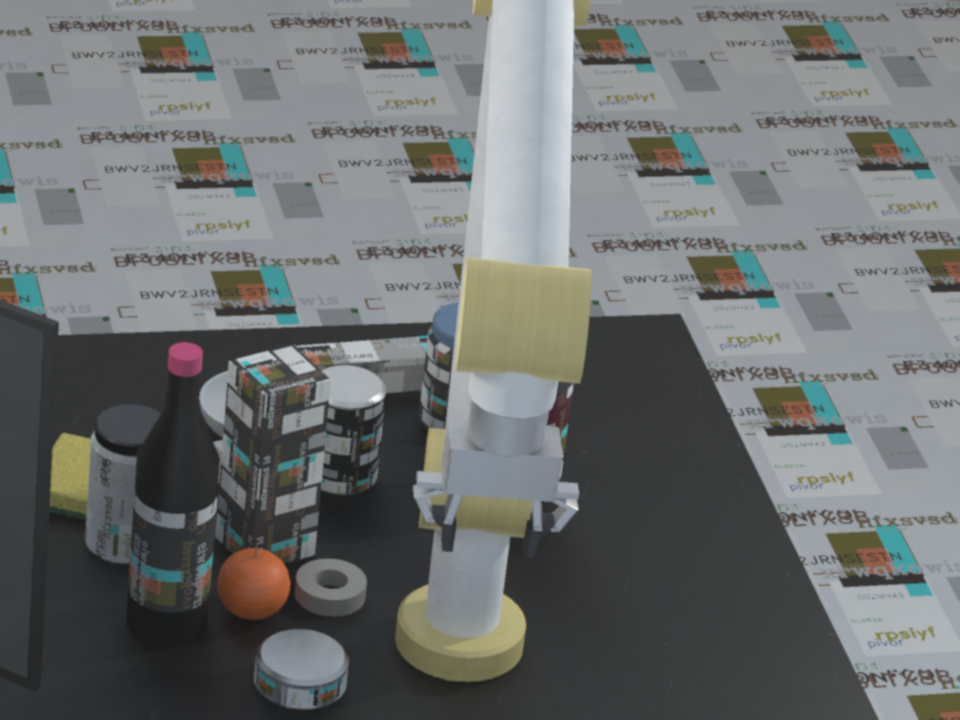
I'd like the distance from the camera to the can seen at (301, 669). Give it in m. Approx. 3.66 meters.
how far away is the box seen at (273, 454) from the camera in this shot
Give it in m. Approx. 3.77 meters.
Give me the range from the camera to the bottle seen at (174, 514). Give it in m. Approx. 3.65 meters.
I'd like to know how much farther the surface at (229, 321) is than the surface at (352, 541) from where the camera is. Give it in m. Approx. 1.61 meters.
